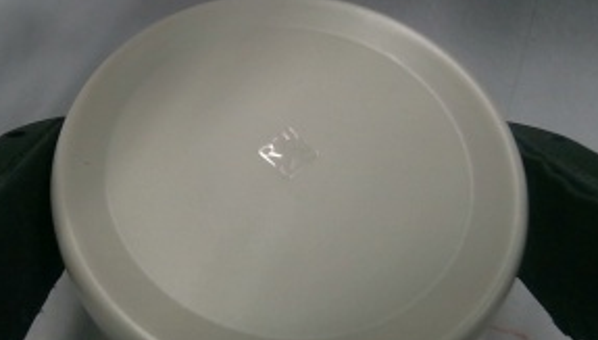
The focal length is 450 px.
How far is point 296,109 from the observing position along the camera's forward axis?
8.4 cm

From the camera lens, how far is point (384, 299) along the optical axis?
6.9 centimetres

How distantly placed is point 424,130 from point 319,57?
2.4 cm

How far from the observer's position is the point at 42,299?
0.074 metres

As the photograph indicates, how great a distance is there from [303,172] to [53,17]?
102 millimetres

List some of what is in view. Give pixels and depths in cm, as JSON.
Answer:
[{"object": "round off-white lid", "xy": [288, 192], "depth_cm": 7.6}]

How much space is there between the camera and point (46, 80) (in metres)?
0.120

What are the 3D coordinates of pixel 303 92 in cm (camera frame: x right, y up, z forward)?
(0.1, 1.4, 8.5)

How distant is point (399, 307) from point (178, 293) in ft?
0.108

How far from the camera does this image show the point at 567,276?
8.1 centimetres

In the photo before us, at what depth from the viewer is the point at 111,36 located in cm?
13.0

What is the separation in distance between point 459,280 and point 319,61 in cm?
4.6

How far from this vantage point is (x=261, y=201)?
75mm

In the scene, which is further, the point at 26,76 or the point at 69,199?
the point at 26,76

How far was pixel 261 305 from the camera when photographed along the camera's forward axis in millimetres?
66

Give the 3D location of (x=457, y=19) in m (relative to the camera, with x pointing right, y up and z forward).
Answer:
(0.050, 0.048, 0.153)

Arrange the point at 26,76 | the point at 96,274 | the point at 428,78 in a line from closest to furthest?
the point at 96,274
the point at 428,78
the point at 26,76

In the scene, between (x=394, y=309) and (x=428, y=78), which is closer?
(x=394, y=309)
